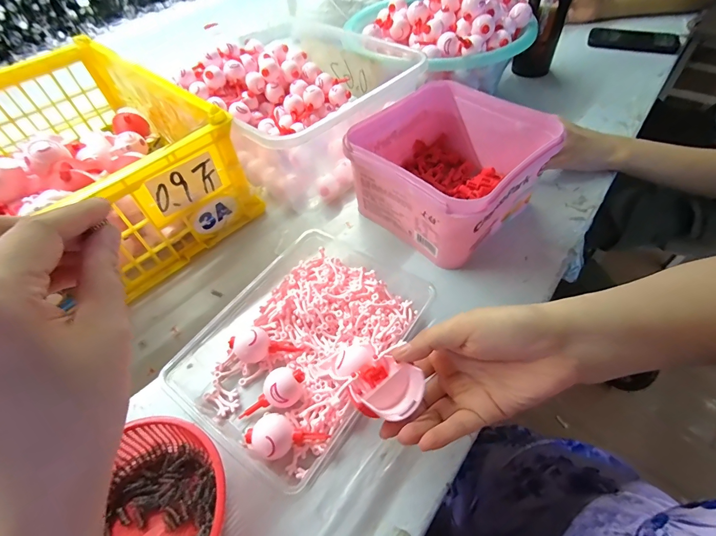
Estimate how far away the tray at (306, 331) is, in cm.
35.3
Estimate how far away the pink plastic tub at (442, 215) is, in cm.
44.7
